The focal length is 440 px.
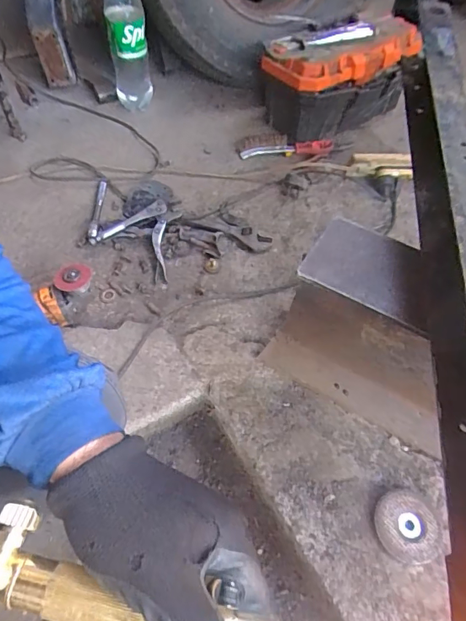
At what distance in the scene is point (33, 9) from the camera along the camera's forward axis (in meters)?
1.086

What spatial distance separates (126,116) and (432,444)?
102.9 centimetres

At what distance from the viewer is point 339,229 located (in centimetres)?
58.5

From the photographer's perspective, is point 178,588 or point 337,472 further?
point 337,472

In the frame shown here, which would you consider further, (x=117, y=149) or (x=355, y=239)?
(x=117, y=149)

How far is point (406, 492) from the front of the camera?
621 mm

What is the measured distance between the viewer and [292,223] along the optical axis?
96.3 cm

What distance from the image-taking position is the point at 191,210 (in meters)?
0.976

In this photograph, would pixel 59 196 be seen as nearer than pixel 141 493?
No

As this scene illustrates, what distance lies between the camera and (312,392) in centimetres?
71.7

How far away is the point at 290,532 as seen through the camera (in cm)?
61.1

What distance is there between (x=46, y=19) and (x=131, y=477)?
4.116ft

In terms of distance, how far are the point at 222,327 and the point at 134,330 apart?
15.6 cm

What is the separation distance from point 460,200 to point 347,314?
8.72 inches

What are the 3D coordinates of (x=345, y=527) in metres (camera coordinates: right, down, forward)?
(0.155, 0.299, 0.603)

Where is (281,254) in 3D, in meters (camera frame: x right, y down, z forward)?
(0.100, -0.117, 0.906)

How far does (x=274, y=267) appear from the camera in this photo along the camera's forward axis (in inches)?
35.07

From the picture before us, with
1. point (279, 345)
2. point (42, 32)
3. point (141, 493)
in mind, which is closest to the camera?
point (141, 493)

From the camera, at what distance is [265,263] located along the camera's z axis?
2.925ft

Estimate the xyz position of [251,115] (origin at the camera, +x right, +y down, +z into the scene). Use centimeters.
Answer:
(5.1, -53.4, 120.3)

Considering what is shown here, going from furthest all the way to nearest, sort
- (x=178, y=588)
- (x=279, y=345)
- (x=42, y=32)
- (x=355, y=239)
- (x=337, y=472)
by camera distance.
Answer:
(x=42, y=32), (x=279, y=345), (x=337, y=472), (x=355, y=239), (x=178, y=588)

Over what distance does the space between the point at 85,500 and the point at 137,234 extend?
71.9 centimetres

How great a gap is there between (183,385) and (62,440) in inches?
18.23
